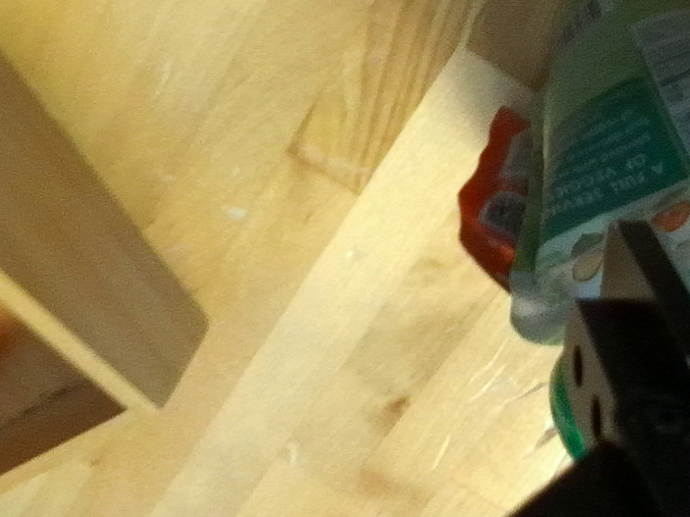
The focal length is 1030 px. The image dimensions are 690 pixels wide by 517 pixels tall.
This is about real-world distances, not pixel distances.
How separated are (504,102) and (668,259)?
18.2 cm

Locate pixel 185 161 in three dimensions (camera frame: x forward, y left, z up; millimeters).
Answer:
(344, 53, 33)

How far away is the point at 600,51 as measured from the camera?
25.3cm

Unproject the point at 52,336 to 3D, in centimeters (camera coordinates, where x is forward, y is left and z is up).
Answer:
(30.5, 8.6, -2.3)

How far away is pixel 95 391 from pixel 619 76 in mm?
216

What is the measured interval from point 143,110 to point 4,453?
0.133 m

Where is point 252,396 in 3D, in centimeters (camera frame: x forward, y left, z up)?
(38.2, 3.4, -5.1)

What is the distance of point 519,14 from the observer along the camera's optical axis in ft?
0.994

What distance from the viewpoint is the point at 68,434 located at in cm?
34.3

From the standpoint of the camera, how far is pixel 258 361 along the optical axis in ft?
1.232

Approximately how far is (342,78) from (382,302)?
0.080m

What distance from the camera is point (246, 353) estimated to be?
375 mm

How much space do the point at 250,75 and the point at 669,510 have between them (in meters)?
0.247

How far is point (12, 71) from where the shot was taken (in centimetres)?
33.9

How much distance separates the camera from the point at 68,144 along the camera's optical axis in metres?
0.346

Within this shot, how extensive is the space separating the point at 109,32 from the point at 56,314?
93mm

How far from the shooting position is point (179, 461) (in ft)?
1.320

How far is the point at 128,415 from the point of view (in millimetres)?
326
